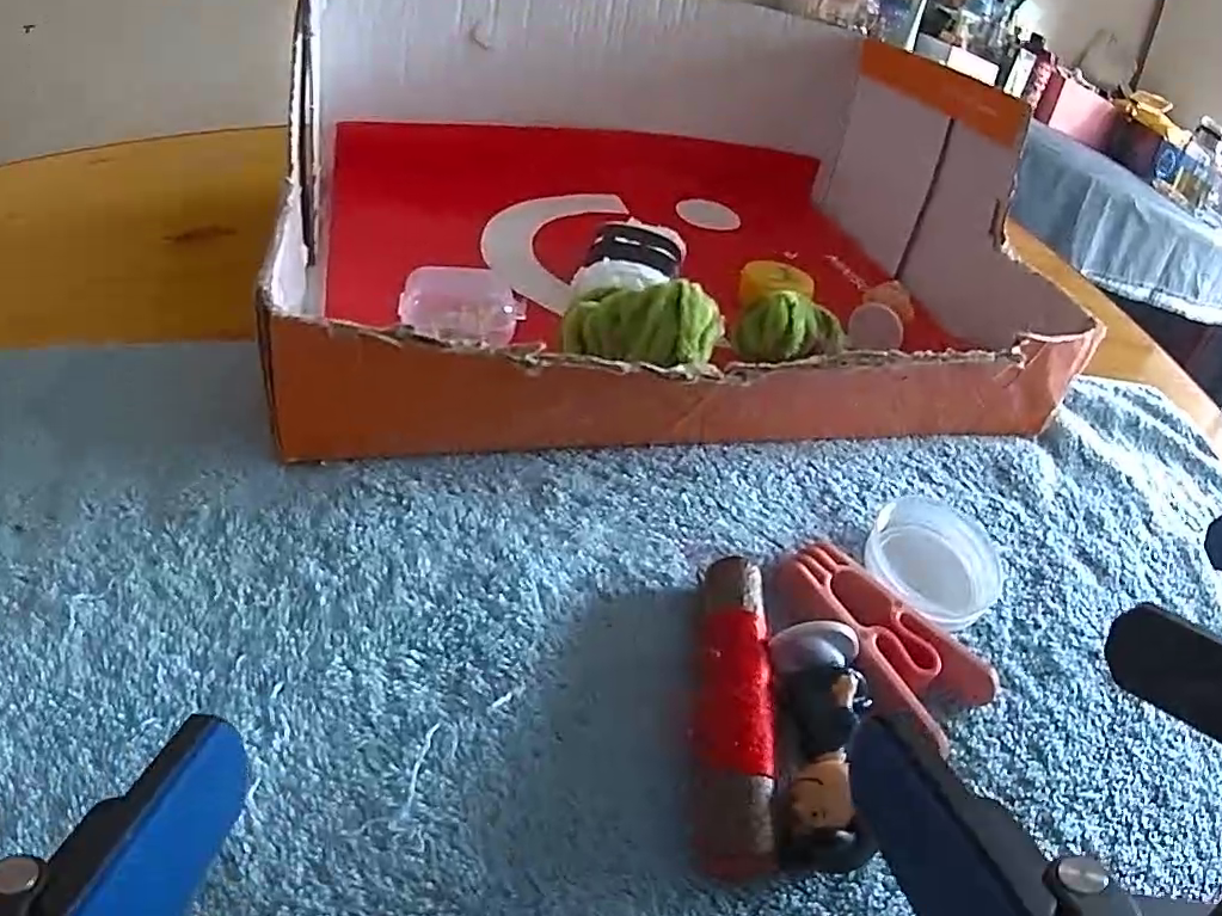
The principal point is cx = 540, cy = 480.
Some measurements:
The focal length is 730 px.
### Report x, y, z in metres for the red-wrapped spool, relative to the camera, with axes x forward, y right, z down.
(0.133, 0.036, 0.041)

